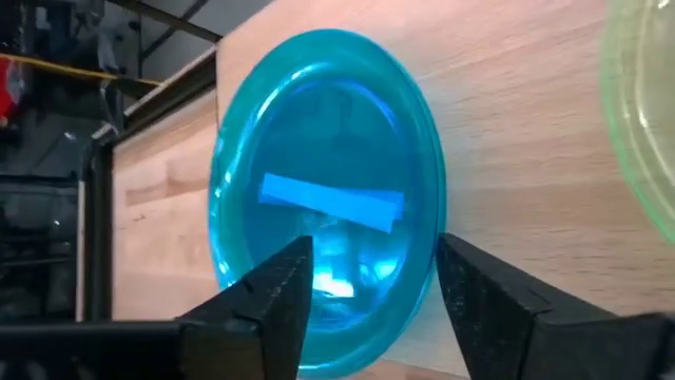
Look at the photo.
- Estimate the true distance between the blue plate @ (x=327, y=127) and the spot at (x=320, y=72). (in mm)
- ~26 millimetres
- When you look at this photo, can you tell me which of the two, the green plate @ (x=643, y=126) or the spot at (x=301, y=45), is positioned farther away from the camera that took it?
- The spot at (x=301, y=45)
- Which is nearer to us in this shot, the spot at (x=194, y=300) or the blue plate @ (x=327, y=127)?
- The blue plate @ (x=327, y=127)
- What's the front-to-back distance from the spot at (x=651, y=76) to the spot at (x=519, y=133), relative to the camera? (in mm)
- ~23 millimetres
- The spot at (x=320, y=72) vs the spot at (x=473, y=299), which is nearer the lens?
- The spot at (x=473, y=299)
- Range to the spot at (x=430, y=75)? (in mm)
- ~142 millimetres
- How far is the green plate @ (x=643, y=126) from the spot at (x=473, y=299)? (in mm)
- ~71 millimetres
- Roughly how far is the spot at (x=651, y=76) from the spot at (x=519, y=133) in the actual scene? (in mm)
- ~36 millimetres
